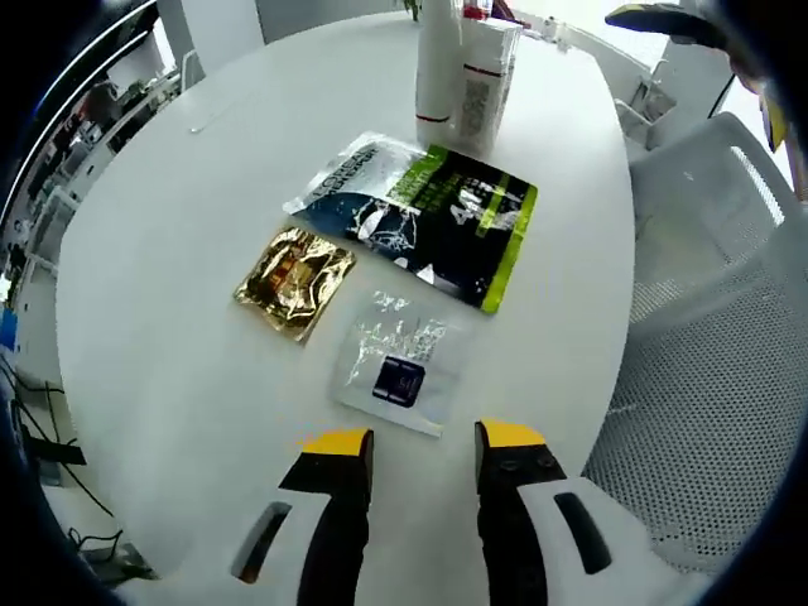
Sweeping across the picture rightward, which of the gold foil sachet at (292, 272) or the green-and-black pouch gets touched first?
The gold foil sachet.

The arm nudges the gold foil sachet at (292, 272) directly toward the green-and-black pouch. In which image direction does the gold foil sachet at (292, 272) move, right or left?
Right.

